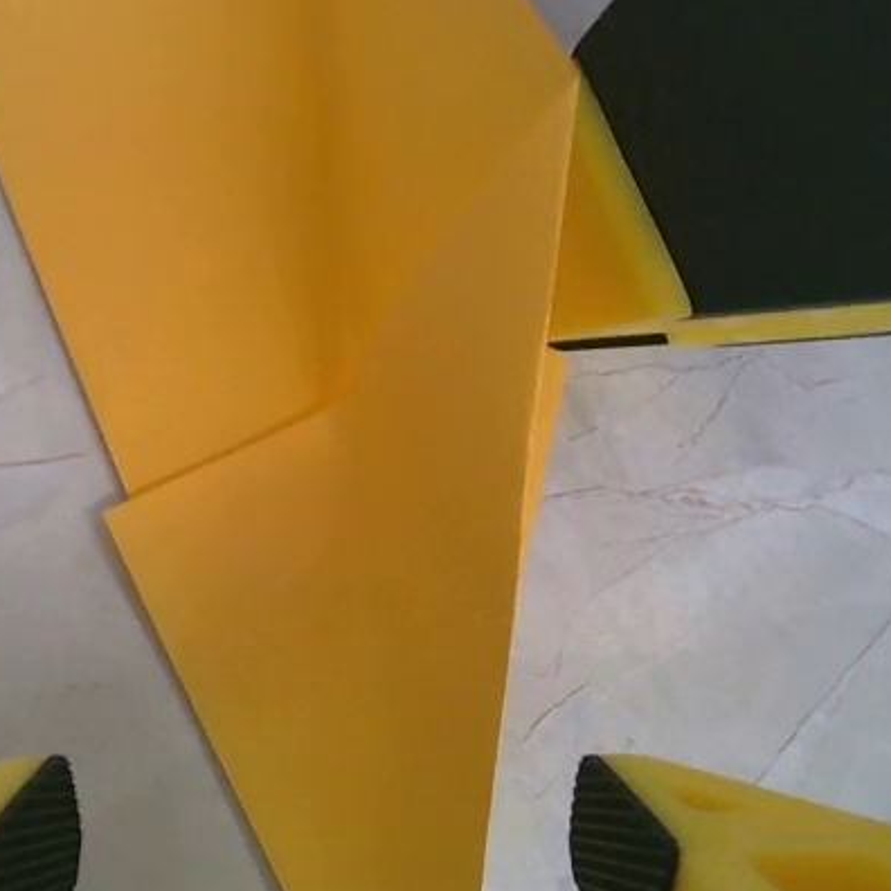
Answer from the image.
Q: What would it take, sideways and vertically, for the arm to point at the orange paper sheet at <280, 140>? Answer in cm.
A: left: 0.7 centimeters; up: 5.6 centimeters
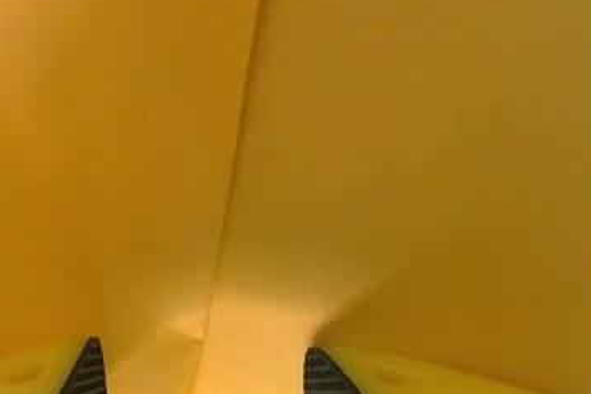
Q: What would it take, sideways and vertically, for the arm to point at the orange paper sheet at <422, 155>? Answer in cm.
A: right: 2.2 centimeters; up: 3.9 centimeters
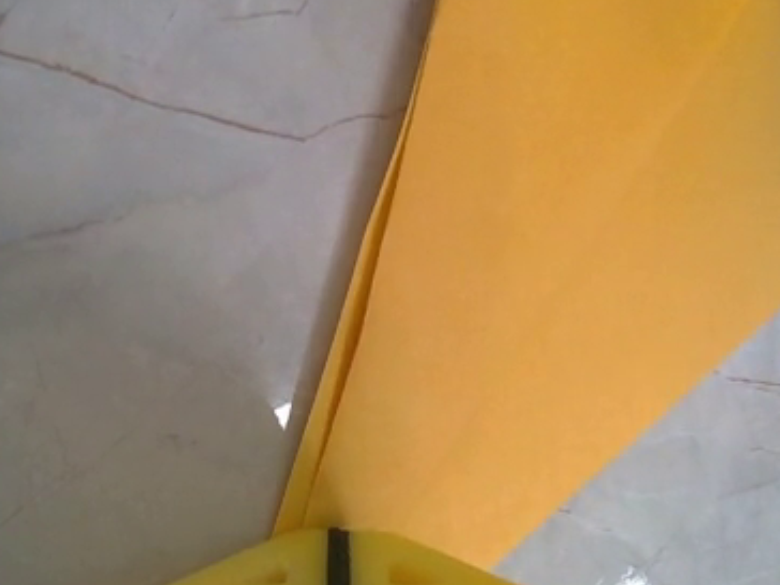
Q: What would it take, sideways and vertically, for the arm to point at the orange paper sheet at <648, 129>? Answer in cm.
A: right: 4.0 centimeters; up: 4.0 centimeters
